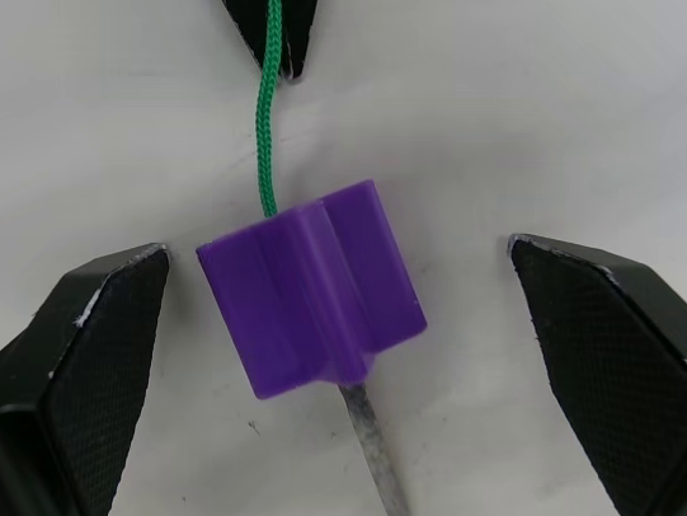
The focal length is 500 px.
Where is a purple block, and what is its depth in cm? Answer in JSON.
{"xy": [314, 292], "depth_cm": 8.2}
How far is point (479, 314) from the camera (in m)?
0.104
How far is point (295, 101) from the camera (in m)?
0.105
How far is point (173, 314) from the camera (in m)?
0.102
